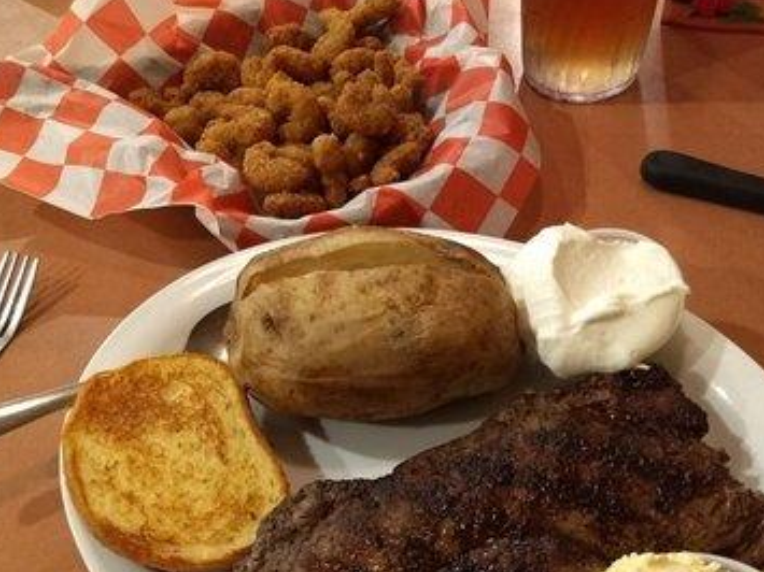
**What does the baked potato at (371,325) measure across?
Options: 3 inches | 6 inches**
3 inches

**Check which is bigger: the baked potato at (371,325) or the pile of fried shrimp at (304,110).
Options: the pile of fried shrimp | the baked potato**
the pile of fried shrimp

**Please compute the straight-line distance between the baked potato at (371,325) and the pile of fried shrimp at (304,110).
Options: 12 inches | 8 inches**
8 inches

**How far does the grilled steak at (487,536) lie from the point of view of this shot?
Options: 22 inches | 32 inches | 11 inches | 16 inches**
22 inches

